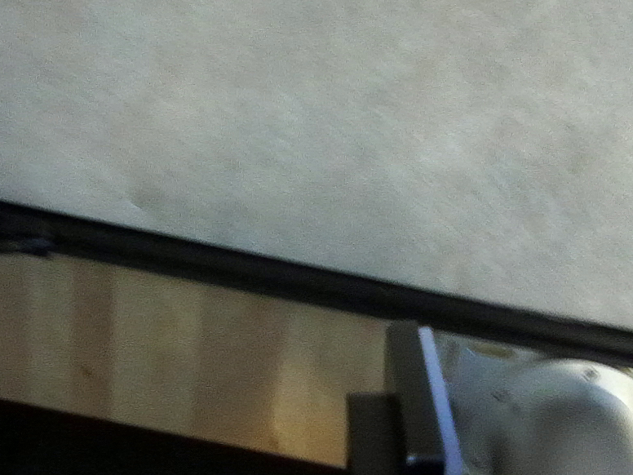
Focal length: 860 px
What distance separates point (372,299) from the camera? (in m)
0.508 metres
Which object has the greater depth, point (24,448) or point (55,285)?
Point (24,448)
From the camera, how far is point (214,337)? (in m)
0.554 metres
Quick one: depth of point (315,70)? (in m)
0.462 metres
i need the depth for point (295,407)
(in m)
0.571 metres
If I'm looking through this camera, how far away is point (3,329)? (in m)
0.569 metres
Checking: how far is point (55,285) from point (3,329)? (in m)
0.055 metres
